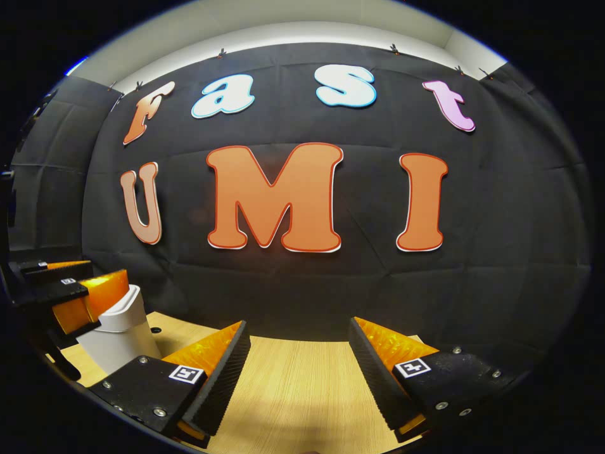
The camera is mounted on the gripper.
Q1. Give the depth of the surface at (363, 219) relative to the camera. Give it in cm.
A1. Around 48.3 cm.

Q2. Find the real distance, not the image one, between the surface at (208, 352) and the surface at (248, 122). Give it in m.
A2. Around 0.592 m.

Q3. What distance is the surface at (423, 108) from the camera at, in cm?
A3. Around 43.2 cm.

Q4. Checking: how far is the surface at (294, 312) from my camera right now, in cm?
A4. Around 54.8 cm.

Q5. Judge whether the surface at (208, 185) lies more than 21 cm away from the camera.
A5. Yes.

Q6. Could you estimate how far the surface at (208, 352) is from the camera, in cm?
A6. Around 8.6 cm.

